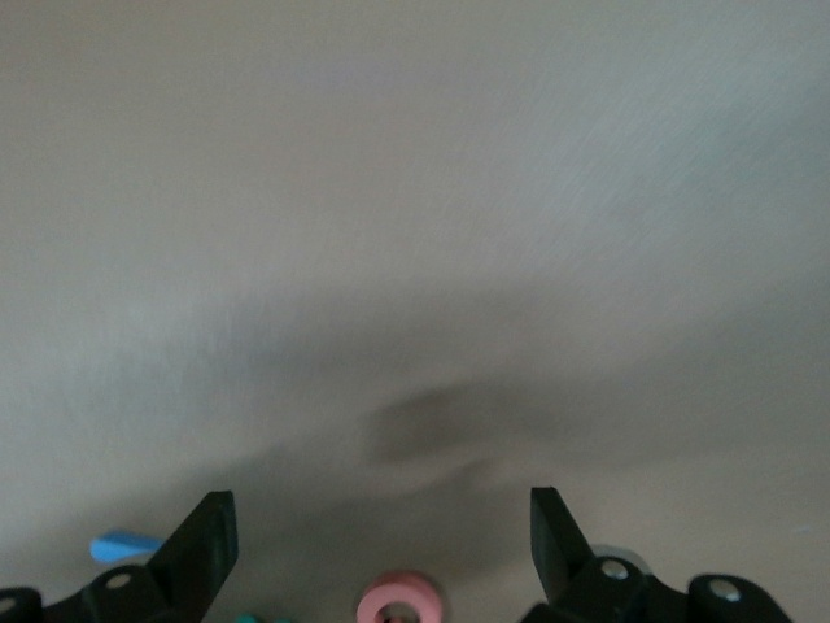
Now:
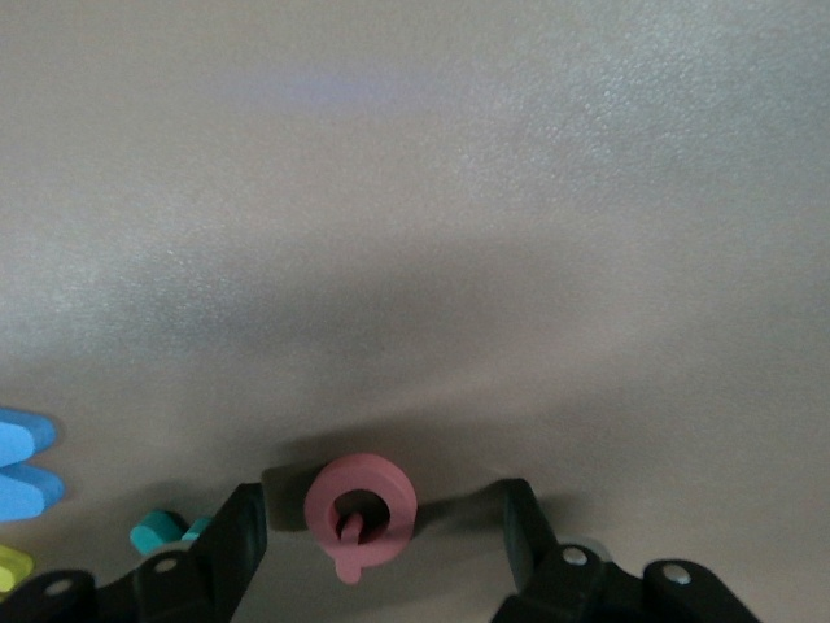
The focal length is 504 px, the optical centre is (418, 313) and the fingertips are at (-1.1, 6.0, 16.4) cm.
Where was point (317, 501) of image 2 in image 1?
[365, 611]
